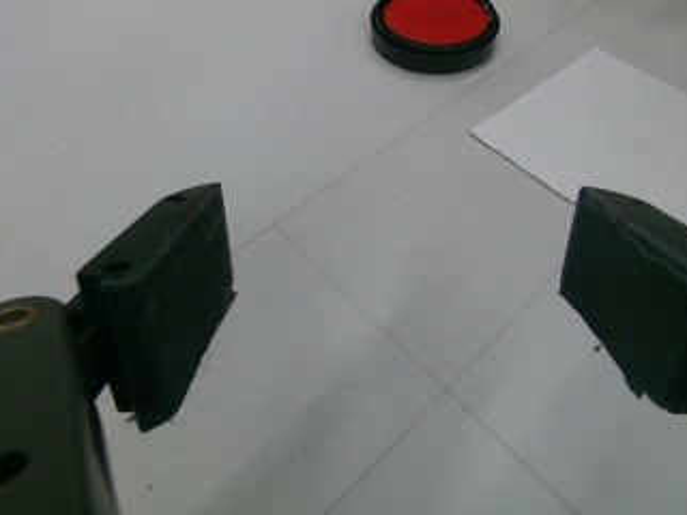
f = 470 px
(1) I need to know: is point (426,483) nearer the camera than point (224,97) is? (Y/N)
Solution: Y.
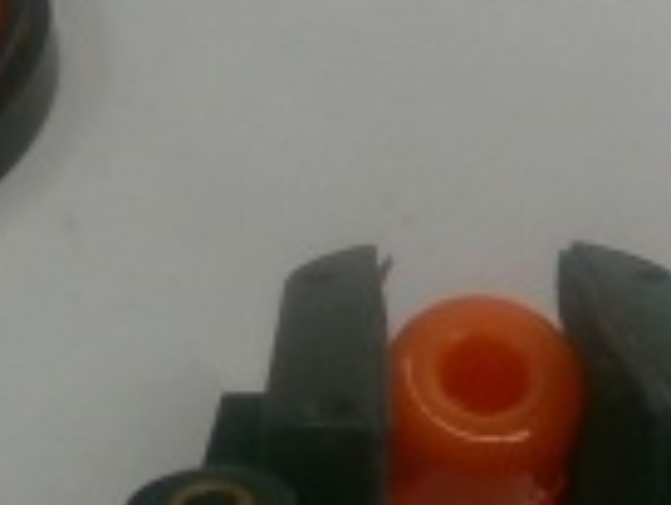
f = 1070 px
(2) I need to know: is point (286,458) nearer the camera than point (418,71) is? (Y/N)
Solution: Y.
